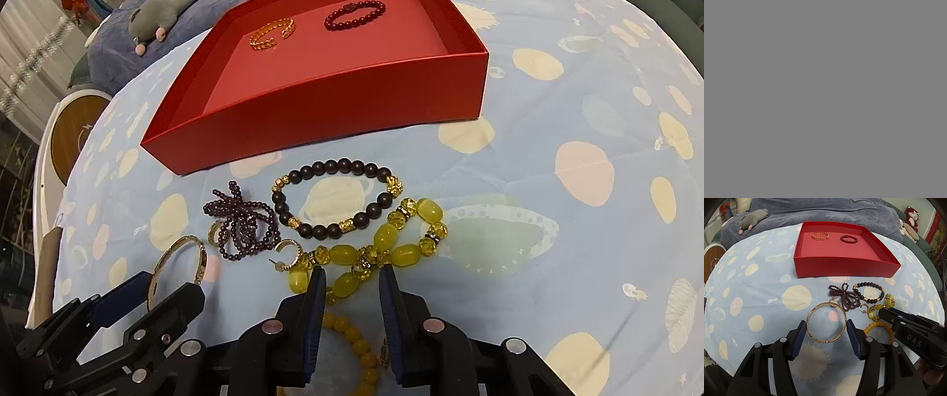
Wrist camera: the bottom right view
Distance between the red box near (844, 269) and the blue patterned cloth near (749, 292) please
20.6 cm.
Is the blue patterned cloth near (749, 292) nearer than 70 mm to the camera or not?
No.
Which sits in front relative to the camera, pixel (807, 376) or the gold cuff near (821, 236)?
Pixel (807, 376).
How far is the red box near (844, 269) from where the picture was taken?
17.0 cm.
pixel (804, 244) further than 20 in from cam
No.
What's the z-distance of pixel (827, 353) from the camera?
11.8 cm.
